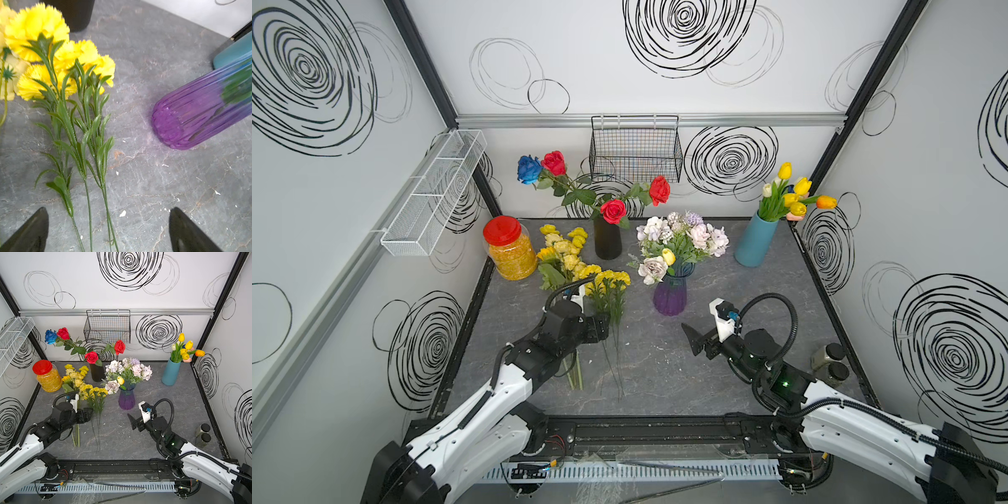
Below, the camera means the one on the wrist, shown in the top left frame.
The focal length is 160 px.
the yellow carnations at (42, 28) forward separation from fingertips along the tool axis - 13 cm.
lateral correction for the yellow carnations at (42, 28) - Left.
